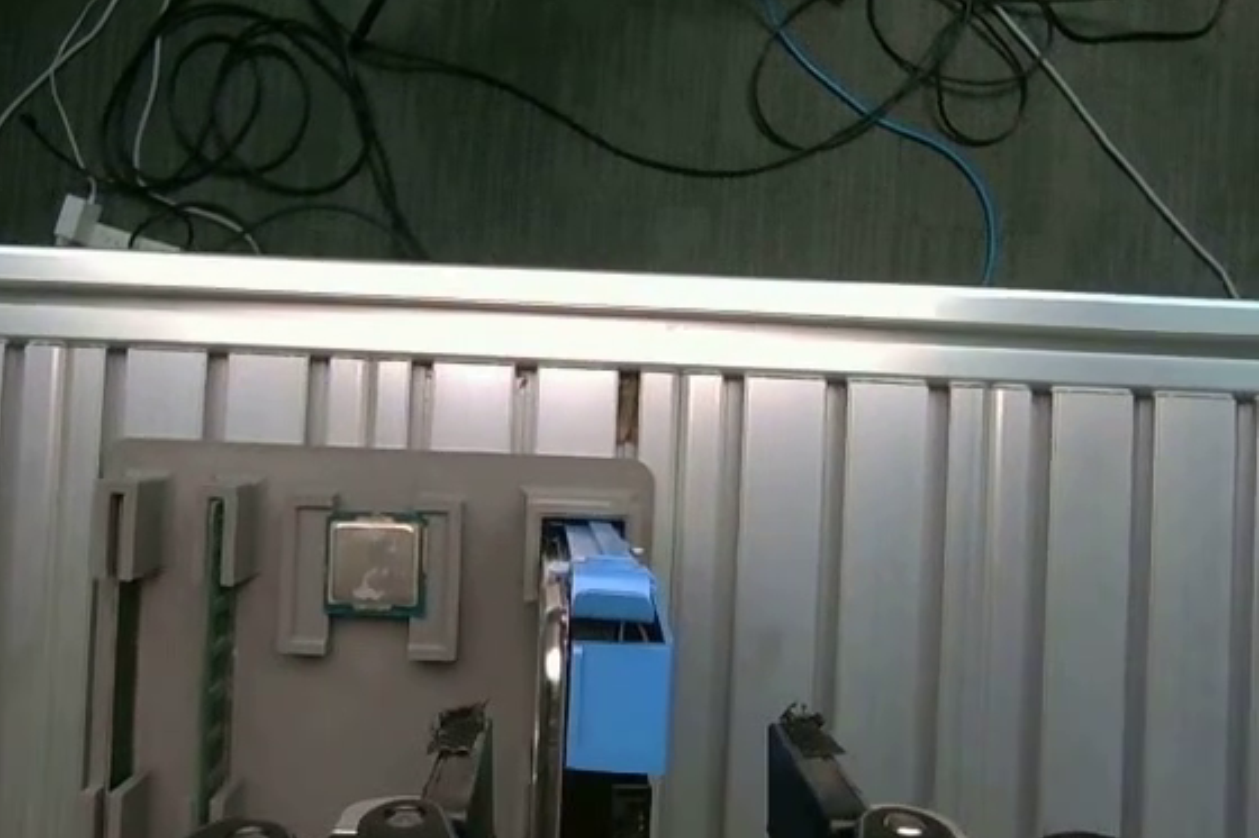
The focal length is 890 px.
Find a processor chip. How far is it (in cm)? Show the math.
Position in the image: (376, 574)
Edge pixels: (374, 515), (374, 614)
Apparent size = 614 - 515 = 99 px
Real size: about 3.6 cm
Depth = focal length * real size / apparent size = 890 * 3.6 / 99 = 32.4 cm
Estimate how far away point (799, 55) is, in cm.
118.5
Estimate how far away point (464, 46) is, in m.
1.190
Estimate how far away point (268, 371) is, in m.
0.343
